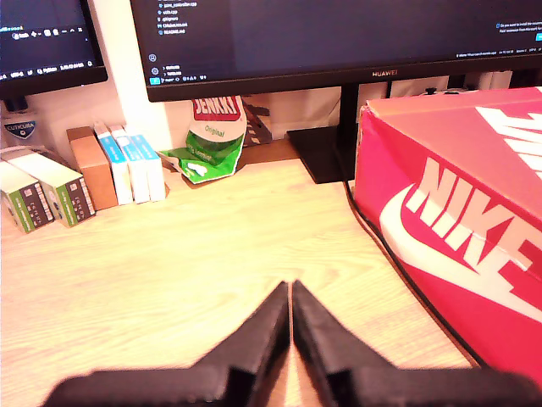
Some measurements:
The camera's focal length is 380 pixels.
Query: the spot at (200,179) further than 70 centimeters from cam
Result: no
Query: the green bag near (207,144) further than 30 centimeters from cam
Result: yes
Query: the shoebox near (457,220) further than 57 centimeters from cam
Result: no
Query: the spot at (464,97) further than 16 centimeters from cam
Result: yes
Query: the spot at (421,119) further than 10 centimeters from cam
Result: yes
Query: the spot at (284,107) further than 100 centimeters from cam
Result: no
